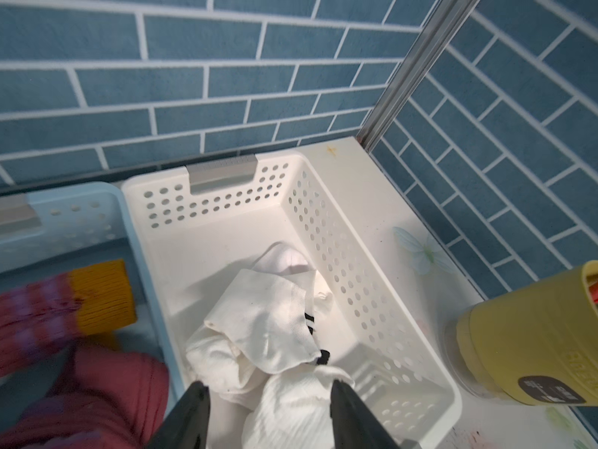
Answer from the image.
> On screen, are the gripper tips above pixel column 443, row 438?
Yes.
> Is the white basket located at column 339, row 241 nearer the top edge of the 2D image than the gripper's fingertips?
Yes.
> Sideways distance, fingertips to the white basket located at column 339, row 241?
Approximately 7.8 centimetres to the right.
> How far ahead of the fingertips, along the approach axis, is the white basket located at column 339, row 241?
Close to 19.1 centimetres.
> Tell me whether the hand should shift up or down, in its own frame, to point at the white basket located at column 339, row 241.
Move the gripper down.
